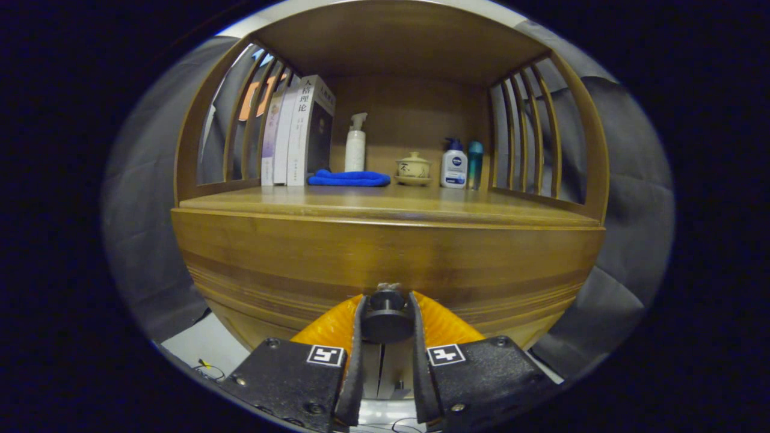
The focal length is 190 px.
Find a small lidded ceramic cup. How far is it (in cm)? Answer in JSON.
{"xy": [413, 167], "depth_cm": 39.1}
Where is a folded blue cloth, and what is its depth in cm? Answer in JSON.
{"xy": [349, 177], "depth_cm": 33.3}
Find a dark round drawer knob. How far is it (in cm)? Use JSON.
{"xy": [385, 318], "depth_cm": 10.2}
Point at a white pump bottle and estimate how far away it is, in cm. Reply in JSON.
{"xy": [355, 145], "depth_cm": 40.3}
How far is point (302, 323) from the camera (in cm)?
14.8
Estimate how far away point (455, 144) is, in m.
0.41
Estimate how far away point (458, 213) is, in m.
0.13
